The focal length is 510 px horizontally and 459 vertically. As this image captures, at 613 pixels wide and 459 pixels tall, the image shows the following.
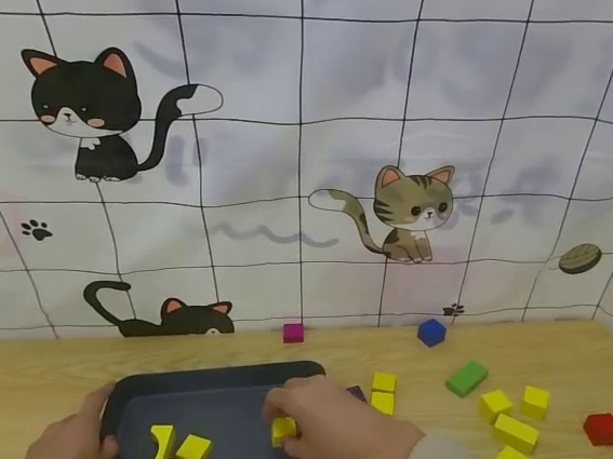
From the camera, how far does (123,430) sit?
25.34 inches

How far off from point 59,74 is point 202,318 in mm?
408

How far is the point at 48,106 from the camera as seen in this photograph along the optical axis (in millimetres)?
550

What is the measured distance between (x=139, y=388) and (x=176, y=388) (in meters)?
0.051

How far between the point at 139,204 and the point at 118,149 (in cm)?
8.4

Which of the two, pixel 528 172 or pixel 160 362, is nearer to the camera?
pixel 528 172

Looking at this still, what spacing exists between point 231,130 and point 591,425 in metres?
0.591

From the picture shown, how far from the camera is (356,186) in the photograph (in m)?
0.635

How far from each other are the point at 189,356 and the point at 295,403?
0.972ft

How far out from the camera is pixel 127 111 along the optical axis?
560 mm

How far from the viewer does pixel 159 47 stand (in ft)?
1.725

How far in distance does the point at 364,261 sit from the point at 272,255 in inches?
4.97

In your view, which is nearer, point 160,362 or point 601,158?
point 601,158

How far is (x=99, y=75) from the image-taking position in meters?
0.534

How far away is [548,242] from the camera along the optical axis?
0.700 metres

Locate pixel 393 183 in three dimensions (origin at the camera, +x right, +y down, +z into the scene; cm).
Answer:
(10.8, -6.3, 62.8)

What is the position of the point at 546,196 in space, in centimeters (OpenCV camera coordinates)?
(32.0, -4.9, 65.6)

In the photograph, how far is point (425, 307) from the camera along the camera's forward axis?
76.9 centimetres

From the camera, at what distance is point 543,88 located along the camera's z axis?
561mm

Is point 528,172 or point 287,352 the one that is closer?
point 528,172

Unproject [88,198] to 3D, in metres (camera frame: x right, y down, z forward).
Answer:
(-0.252, -0.041, 0.628)
